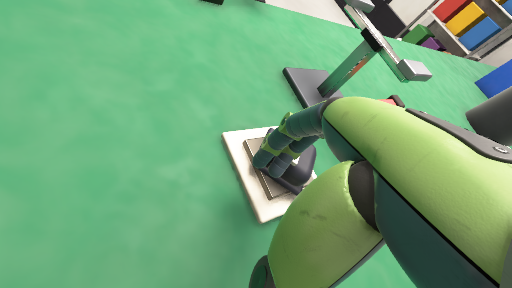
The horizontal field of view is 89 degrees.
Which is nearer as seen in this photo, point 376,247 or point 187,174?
point 376,247

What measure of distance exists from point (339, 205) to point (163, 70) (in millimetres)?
274

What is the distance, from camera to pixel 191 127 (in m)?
0.273

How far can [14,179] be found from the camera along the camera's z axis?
0.177m

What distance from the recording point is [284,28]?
507 mm

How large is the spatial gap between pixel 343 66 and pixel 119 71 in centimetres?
29.4

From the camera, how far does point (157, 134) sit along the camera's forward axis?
249mm

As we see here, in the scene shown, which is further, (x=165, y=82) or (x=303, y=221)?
(x=165, y=82)

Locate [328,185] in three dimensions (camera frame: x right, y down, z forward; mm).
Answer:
(23, 13, 81)

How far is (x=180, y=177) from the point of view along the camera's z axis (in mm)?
238

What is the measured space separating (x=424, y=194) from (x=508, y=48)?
555.6 cm

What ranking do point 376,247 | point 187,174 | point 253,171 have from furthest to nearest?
point 253,171, point 187,174, point 376,247

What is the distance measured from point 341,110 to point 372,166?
3.7 cm

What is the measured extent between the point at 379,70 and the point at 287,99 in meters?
0.390

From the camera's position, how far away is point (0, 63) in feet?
0.696

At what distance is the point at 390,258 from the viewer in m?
0.318

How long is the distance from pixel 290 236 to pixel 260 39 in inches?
16.11

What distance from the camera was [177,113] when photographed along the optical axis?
274 millimetres

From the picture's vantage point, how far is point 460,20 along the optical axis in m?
2.261

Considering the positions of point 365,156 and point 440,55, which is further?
point 440,55

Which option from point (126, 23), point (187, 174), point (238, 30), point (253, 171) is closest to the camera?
point (187, 174)

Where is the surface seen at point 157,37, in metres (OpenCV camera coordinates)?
(-0.121, -0.131, 0.319)

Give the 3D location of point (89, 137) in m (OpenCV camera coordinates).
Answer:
(-0.139, -0.005, 0.216)
